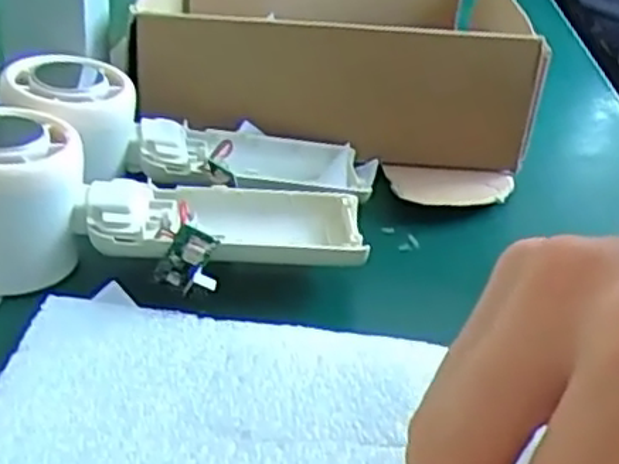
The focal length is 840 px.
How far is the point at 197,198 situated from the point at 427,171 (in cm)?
13.3

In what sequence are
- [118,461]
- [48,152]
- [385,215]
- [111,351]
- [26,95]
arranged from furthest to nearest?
[385,215] → [26,95] → [48,152] → [111,351] → [118,461]

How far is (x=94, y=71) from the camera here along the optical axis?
37.0 centimetres

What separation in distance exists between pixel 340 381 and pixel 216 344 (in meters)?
0.045

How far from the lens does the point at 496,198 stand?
40.5 centimetres

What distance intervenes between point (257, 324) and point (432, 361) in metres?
0.062

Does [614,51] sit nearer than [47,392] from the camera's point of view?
No

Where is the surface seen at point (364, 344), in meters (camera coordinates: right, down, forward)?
(0.019, 0.039, 0.290)

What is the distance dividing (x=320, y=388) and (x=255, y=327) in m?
0.037

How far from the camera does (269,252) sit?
31.8 cm

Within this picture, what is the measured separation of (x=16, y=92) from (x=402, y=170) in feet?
0.617

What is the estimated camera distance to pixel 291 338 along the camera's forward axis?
0.288 m

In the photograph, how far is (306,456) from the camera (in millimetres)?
246

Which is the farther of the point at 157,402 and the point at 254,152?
the point at 254,152

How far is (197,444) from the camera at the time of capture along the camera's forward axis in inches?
9.71

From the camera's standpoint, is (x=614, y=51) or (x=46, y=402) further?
(x=614, y=51)

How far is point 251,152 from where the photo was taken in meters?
0.409

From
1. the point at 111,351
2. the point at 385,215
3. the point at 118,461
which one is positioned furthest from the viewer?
the point at 385,215

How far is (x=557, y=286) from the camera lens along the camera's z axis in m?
0.165

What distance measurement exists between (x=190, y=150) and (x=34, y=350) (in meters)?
0.145

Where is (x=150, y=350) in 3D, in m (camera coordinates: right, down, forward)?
(-0.053, 0.039, 0.278)

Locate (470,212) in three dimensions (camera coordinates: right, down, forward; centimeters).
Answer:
(7.6, -0.9, 39.7)

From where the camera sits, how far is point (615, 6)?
1.231 meters
